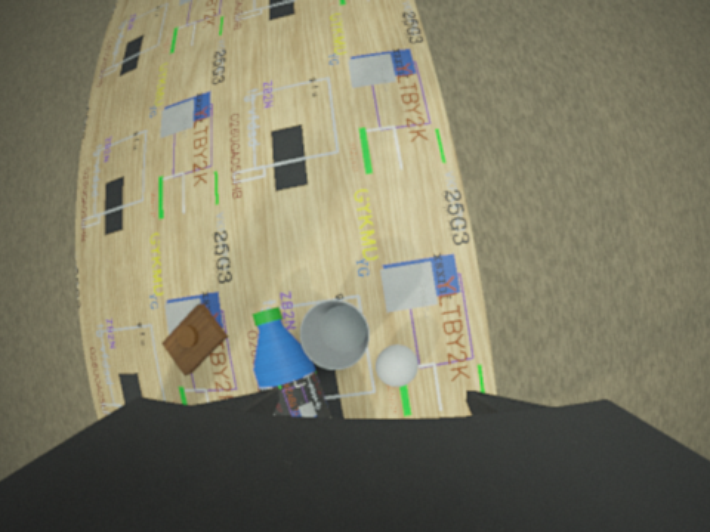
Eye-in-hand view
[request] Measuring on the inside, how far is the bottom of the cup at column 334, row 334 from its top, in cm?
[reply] Around 6 cm.
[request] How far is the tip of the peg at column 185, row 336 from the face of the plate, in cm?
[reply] Around 1 cm.
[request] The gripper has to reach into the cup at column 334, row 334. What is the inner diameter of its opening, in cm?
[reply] Around 6 cm.
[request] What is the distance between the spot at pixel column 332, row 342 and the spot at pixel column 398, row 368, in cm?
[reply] Around 8 cm.
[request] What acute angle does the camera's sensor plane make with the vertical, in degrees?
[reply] Around 82 deg.
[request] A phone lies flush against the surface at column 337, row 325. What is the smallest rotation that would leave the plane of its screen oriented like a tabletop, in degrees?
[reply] Around 0 deg.
